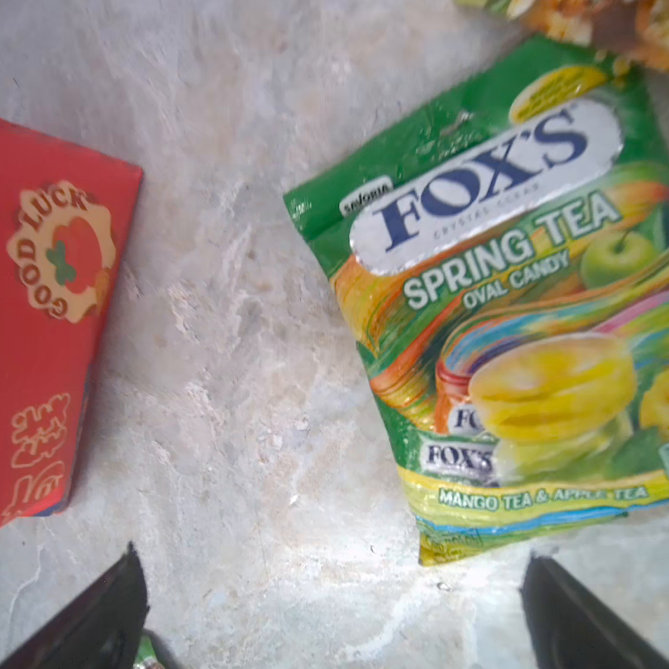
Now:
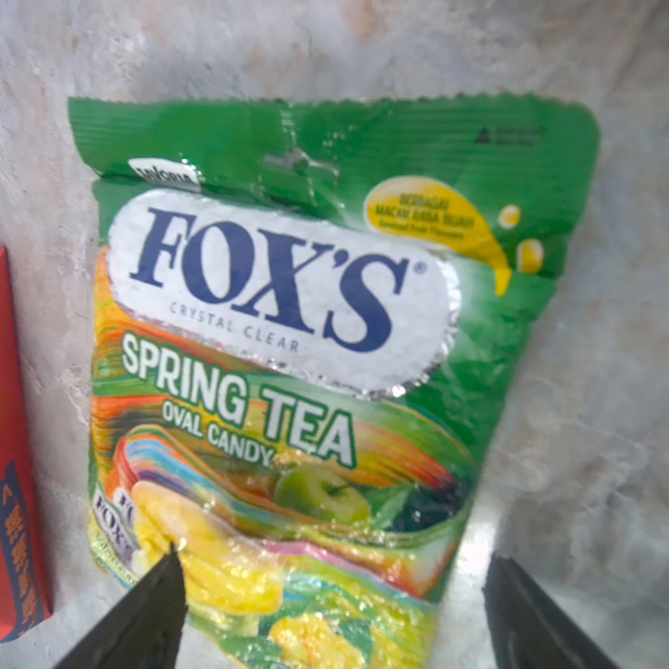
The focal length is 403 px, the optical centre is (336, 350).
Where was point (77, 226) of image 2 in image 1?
[236, 173]
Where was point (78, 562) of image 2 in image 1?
[126, 455]
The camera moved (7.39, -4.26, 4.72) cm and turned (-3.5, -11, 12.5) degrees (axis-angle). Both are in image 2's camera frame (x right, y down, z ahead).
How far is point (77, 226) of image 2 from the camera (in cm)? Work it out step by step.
In image 1: (236, 173)
Lens distortion: small, but non-square pixels can throw off triangulation
Estimated depth ≈ 16.2 cm
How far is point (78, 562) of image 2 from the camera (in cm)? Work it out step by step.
In image 1: (126, 455)
Lens distortion: small, but non-square pixels can throw off triangulation
Estimated depth ≈ 21.5 cm
